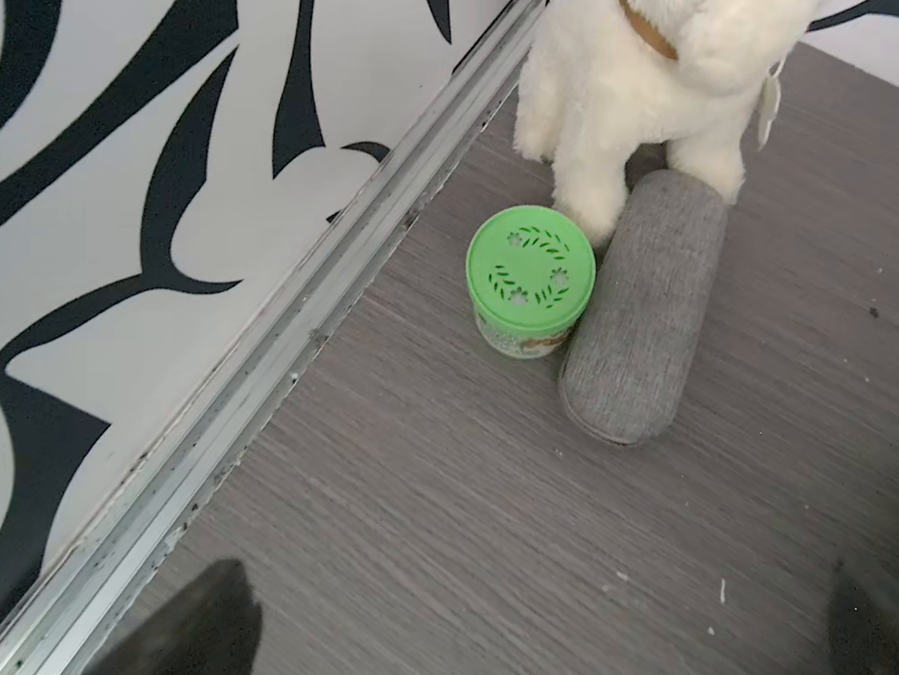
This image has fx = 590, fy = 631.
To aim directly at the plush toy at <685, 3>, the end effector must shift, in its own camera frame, up.
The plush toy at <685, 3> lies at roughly 24.5 centimeters from the camera.
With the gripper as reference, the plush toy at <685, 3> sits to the right.
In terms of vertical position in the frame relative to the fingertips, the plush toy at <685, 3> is further up.
